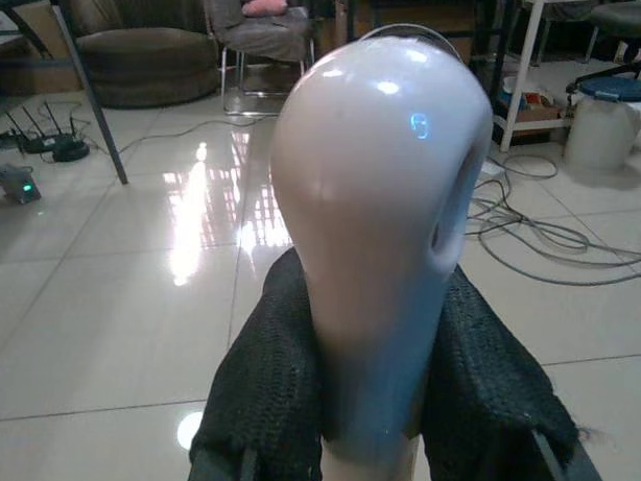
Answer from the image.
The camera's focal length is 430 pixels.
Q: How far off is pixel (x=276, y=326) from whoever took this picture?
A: 68 millimeters
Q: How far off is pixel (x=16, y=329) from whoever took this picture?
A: 989 millimeters
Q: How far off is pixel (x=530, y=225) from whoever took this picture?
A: 1233 millimeters
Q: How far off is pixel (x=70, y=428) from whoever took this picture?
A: 790 millimeters
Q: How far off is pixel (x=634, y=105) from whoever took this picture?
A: 1305 millimeters
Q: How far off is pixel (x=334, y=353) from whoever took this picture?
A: 63 millimeters
